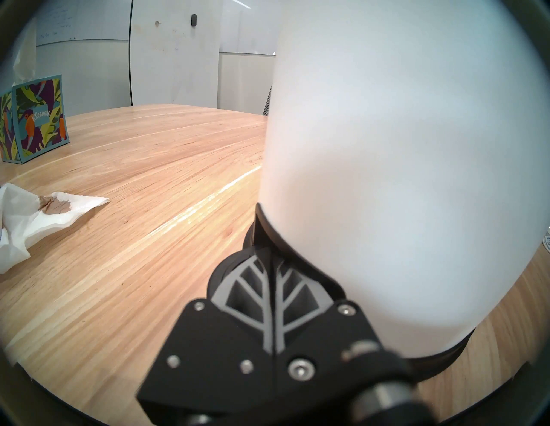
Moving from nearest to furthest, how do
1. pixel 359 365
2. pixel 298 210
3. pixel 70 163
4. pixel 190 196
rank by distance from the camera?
pixel 359 365
pixel 298 210
pixel 190 196
pixel 70 163

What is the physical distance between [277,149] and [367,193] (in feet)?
0.14

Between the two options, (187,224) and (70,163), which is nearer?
(187,224)

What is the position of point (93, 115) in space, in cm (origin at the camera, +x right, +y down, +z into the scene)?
(-57.4, -29.5, 56.9)

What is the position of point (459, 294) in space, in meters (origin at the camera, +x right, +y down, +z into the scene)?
(0.063, 0.030, 0.058)

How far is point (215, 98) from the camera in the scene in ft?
8.60

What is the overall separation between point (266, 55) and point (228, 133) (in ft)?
8.19

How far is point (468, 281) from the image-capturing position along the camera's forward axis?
56 millimetres

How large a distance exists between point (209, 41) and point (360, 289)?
2922 millimetres

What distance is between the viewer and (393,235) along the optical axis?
0.200ft

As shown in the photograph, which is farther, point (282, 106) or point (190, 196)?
point (190, 196)

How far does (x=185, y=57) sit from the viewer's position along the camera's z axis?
6.479 ft

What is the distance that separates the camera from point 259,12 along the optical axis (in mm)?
2135

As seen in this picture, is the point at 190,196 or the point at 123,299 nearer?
the point at 123,299

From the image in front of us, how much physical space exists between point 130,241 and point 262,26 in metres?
3.00

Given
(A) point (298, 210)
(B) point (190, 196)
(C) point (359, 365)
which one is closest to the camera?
(C) point (359, 365)

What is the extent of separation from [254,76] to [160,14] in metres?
1.29

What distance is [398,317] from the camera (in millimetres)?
67

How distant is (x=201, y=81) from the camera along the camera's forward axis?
7.537ft

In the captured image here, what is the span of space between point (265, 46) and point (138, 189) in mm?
2831

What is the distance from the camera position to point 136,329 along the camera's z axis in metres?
0.09

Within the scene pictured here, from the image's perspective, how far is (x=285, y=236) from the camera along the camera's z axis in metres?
0.10

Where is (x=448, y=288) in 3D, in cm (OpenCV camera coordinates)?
(5.7, 2.6, 5.8)
